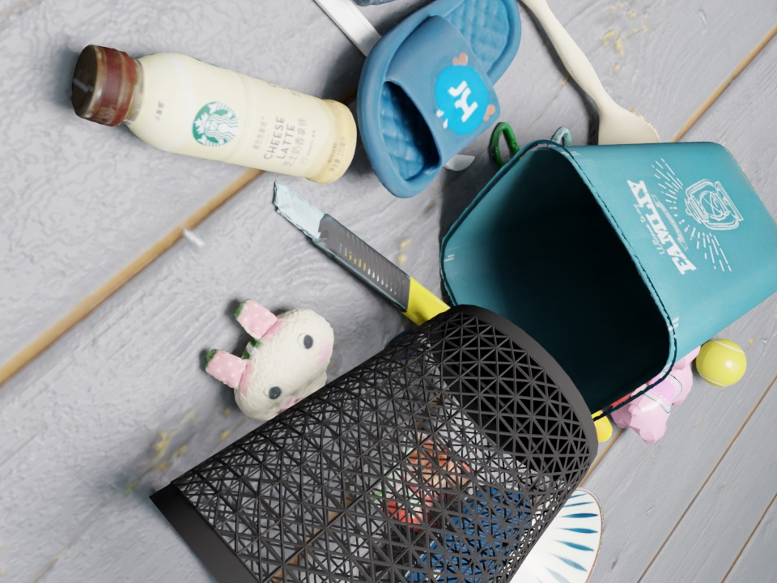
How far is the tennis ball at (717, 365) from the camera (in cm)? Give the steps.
Endpoints: (695, 362), (747, 362)
Actual size: about 7.0 cm
Apparent size = 747 - 695 = 52 px
Focal length: about 740 px
Distance from the camera = focal length * actual size / apparent size = 740 * 7.0 / 52 = 99.6 cm
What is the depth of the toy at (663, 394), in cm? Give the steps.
Endpoints: (611, 418), (699, 350)
Actual size: about 13.0 cm
Apparent size = sqrt((699 - 611)^2 + (418 - 350)^2) = 111 px
Distance from the camera = focal length * actual size / apparent size = 740 * 13.0 / 111 = 86.7 cm
